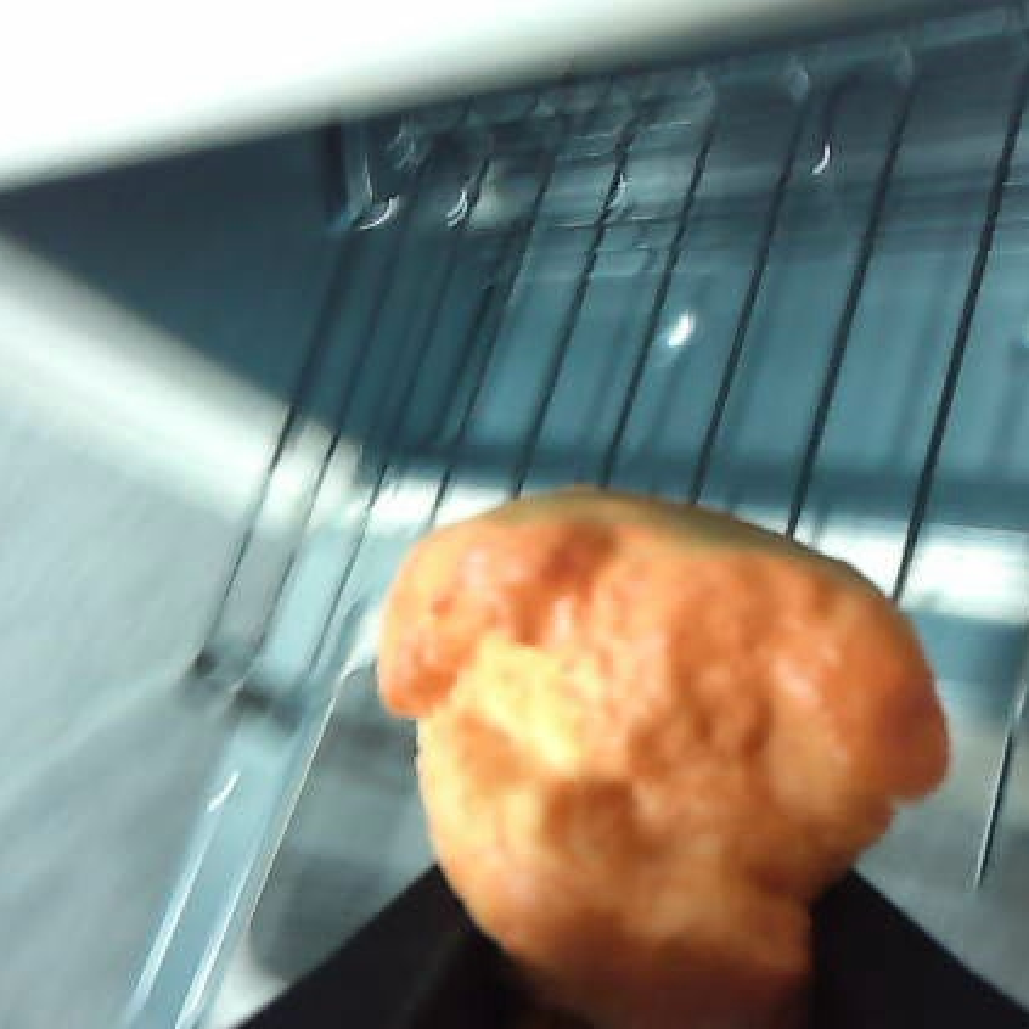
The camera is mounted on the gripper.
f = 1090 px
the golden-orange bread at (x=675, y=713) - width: 43 mm
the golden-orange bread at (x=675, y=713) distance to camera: 84 mm
